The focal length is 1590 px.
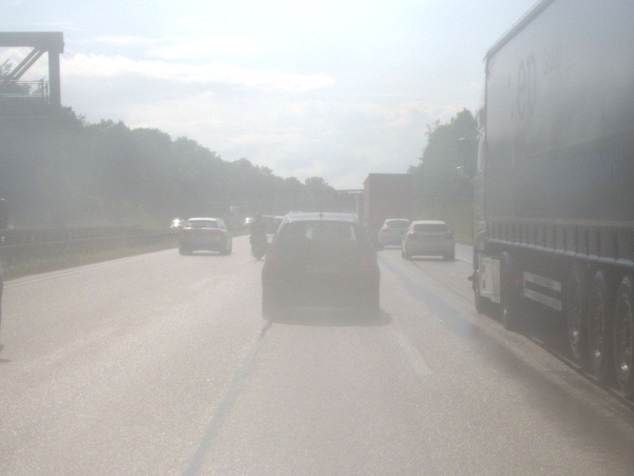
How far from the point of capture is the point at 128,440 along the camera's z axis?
35.9ft

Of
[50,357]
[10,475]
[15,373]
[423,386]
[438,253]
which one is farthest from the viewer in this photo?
[438,253]

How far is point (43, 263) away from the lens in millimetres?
41677

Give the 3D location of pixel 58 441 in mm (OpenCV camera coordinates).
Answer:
(-1786, 1401, 11006)

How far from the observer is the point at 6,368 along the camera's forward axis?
52.6ft

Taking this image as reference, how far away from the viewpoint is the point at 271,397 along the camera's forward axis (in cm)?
1393

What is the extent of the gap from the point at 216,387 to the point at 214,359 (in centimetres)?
267

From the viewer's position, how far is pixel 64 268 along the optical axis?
4348cm

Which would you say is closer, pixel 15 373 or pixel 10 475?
pixel 10 475

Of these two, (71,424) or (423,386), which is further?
(423,386)

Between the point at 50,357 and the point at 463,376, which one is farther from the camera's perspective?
the point at 50,357

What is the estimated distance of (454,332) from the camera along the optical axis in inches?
836

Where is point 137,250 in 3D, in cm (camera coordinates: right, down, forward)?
(-675, 44, 5973)

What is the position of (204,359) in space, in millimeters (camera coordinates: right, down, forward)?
(-1213, 1300, 17072)

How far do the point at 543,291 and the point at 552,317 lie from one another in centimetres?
36

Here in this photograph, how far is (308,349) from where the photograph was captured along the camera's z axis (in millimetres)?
18733

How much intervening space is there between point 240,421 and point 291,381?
2.91m

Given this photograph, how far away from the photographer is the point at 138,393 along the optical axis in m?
14.1

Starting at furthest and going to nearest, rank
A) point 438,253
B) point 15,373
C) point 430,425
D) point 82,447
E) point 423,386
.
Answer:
point 438,253
point 15,373
point 423,386
point 430,425
point 82,447

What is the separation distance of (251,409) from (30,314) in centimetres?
1214

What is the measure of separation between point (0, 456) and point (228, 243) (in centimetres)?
5082

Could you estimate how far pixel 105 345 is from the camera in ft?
62.3

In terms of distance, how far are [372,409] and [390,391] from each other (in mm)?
1216
